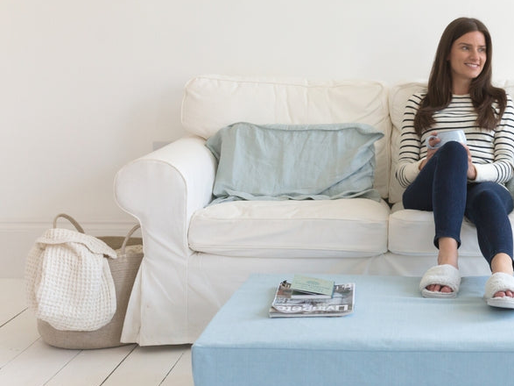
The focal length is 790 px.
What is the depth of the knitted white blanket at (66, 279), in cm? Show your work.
Edge pixels: (72, 229), (72, 331)
True size ≈ 32.3 cm
Size in pixels = 331 - 229 = 102 px
Distance = focal length · true size / size in pixels = 790 · 32.3 / 102 = 250.2 cm
